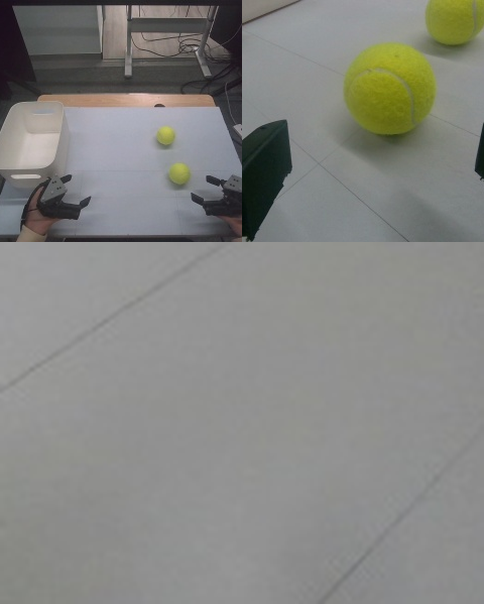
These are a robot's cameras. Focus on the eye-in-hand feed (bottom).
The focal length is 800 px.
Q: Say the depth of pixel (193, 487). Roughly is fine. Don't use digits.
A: seven inches
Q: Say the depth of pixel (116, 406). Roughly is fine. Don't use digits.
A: seven inches
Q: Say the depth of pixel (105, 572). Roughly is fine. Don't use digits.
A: six inches
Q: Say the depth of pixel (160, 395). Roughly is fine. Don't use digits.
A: eight inches
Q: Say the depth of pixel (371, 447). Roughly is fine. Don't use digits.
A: seven inches
